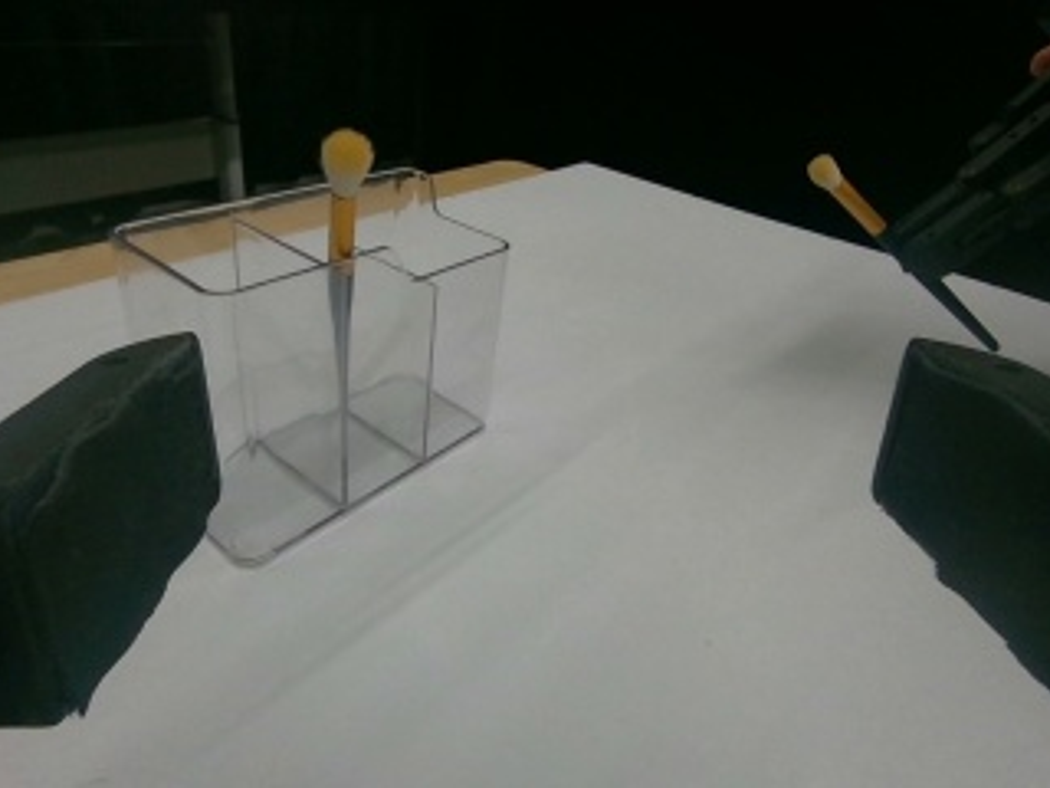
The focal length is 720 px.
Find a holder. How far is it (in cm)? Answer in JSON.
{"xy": [349, 385], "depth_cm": 23.6}
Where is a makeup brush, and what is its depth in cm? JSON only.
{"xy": [861, 208], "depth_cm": 32.4}
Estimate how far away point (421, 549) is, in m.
0.254
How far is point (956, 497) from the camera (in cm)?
7.9
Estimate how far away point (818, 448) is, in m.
0.337
